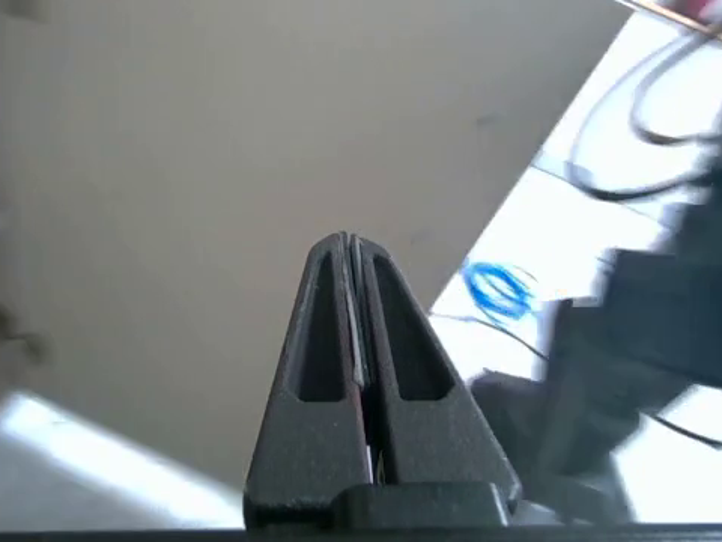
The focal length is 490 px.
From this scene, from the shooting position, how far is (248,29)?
296 millimetres

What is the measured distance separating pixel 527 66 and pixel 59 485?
0.744 meters

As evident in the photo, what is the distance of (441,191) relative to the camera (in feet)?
1.217

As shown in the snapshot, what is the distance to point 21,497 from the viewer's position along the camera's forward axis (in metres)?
0.606

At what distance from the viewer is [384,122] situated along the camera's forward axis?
0.338m

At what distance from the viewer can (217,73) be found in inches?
12.24

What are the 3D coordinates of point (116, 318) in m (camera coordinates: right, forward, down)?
(-0.231, 0.445, 0.045)

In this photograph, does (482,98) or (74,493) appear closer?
(482,98)

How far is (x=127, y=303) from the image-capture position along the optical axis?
433 mm

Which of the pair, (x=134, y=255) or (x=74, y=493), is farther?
(x=74, y=493)

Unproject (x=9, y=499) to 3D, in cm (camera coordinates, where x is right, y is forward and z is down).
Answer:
(-46.2, 59.8, 30.1)

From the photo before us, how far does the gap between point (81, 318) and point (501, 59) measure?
415 mm

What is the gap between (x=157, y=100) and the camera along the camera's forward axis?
320 mm

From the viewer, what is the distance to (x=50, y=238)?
1.272 feet

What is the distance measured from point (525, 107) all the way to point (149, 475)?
0.696m

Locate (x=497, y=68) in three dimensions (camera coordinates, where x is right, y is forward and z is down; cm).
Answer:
(8.5, 32.0, -12.8)

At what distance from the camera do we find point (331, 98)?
32.6cm

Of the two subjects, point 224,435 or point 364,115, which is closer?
point 364,115

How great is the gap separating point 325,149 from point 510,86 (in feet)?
0.416

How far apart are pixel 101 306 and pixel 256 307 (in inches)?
5.76

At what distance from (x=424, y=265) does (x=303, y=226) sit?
0.104m
